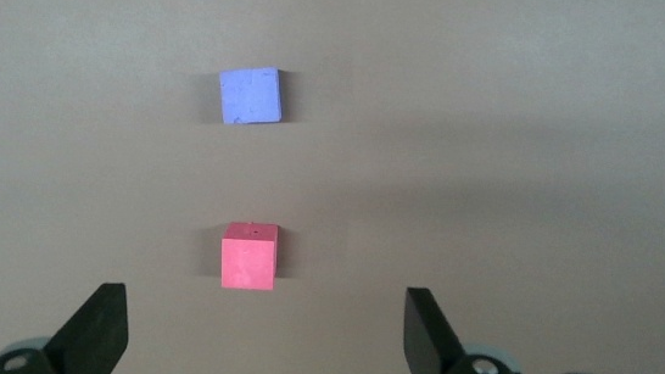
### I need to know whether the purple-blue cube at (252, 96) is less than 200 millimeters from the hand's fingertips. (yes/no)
No.

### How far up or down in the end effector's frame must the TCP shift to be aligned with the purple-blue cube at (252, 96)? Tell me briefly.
It's 7.3 centimeters up in the gripper's frame.

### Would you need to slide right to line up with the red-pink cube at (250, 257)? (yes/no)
No.

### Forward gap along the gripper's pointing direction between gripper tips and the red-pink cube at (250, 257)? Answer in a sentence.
Counting only the direction the gripper points, the red-pink cube at (250, 257) is ahead of the jaw tips by 36.7 centimeters.

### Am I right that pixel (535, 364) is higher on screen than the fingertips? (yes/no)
No.

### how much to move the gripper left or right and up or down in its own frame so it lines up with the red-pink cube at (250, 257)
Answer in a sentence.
It's 4.3 centimeters left and 11.0 centimeters down in the gripper's frame.

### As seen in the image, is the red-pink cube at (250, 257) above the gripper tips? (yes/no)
Yes.

